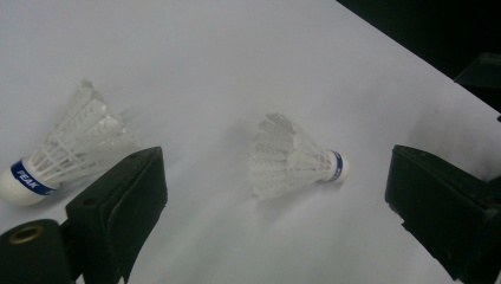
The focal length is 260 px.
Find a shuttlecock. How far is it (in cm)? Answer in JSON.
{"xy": [56, 155], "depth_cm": 15.3}
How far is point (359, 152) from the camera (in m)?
0.25
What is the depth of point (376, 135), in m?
0.26
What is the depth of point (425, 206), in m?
0.07
